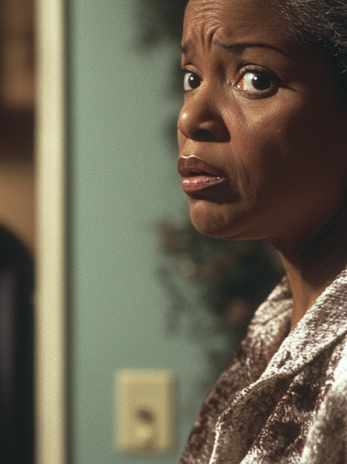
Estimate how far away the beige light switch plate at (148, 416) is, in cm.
114.9
